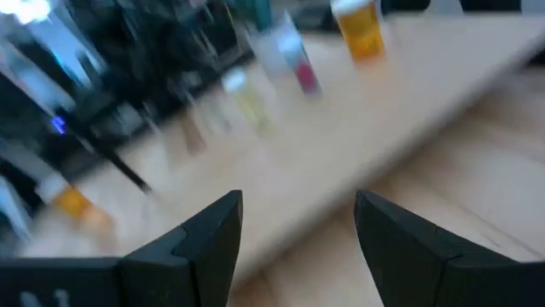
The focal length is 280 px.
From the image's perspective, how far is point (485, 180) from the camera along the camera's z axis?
211 mm

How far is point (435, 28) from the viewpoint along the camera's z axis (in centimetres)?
33.9

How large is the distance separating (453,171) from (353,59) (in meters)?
0.188

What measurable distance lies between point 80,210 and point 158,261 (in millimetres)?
646

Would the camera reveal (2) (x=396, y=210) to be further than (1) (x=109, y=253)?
No

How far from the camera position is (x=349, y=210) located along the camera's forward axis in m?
0.252

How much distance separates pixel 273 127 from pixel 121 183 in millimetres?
407

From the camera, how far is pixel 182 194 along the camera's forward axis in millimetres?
322

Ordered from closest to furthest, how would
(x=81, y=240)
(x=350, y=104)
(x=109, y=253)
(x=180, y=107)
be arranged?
(x=350, y=104)
(x=109, y=253)
(x=81, y=240)
(x=180, y=107)

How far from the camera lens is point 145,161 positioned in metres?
0.613

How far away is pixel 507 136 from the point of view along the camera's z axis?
23.0 cm

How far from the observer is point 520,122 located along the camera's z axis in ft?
0.766

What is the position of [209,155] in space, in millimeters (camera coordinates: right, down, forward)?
(-82, 2, 366)

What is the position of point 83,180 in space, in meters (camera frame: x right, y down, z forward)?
(-0.493, 0.071, 0.733)

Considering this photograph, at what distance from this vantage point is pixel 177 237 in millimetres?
68

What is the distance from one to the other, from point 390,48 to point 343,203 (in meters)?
0.215

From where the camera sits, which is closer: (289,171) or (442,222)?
(442,222)

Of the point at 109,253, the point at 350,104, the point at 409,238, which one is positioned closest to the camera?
the point at 409,238

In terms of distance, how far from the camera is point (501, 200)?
19.5 cm

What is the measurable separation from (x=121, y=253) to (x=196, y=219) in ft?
1.216

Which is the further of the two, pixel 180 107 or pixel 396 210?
pixel 180 107

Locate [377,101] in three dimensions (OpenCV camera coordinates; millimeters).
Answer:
(104, -51, 278)

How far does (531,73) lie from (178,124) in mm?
636
